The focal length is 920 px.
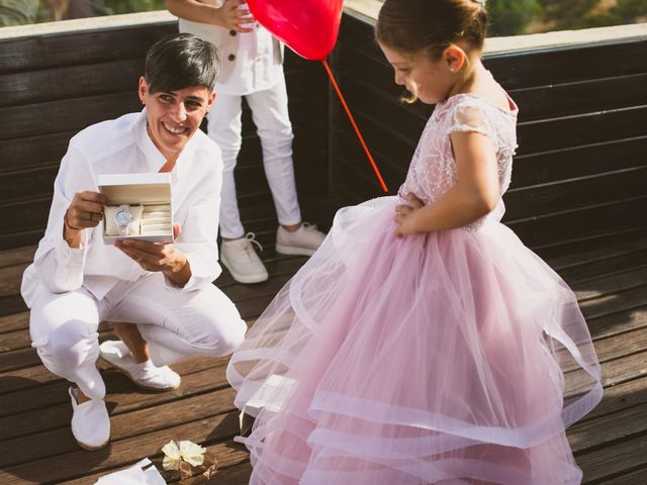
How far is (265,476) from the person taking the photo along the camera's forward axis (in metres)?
2.35

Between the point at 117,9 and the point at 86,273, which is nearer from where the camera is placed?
the point at 86,273

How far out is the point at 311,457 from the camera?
222 centimetres

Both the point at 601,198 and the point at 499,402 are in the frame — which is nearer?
the point at 499,402

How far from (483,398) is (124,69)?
2.17 metres

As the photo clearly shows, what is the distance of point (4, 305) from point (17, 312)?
0.08m

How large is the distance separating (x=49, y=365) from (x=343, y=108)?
1852mm

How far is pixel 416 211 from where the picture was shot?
6.95ft

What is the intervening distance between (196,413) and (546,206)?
167 cm

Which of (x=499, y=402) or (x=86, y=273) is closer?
(x=499, y=402)

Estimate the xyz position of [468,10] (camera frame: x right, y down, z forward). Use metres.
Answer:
(0.31, -0.49, 1.95)

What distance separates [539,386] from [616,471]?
1.91ft

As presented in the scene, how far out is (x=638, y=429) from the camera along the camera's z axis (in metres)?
2.75

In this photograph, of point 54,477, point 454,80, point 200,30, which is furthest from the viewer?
point 200,30

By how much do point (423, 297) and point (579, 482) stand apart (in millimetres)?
677

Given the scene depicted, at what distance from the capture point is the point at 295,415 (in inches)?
91.4

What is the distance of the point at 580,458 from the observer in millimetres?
2654

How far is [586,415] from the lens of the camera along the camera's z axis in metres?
2.82

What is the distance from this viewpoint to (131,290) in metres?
2.72

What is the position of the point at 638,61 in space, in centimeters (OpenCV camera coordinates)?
(122, -70, 358)

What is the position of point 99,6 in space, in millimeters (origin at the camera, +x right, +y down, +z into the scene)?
(-895, -943, 3691)

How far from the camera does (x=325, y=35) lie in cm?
299

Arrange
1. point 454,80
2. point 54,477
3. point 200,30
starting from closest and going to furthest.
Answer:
point 454,80 → point 54,477 → point 200,30
